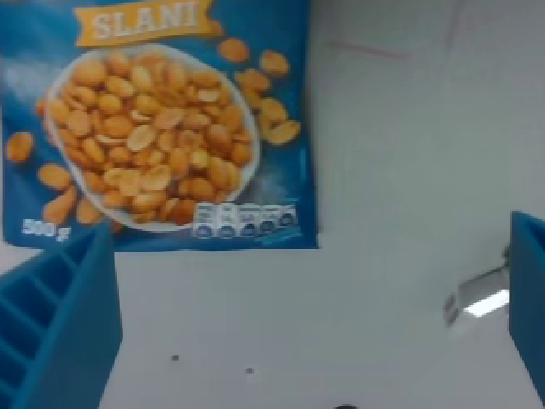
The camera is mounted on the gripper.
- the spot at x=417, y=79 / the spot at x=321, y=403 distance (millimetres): 167
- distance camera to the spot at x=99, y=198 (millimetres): 425
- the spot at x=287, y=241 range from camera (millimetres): 428
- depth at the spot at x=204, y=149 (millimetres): 411
